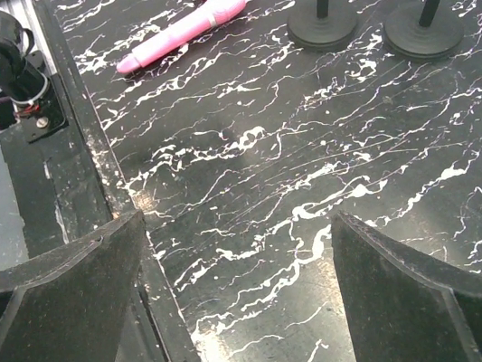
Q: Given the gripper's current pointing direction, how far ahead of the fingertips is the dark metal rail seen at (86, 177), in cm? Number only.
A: 24.3
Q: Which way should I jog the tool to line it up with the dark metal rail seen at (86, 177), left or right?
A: left
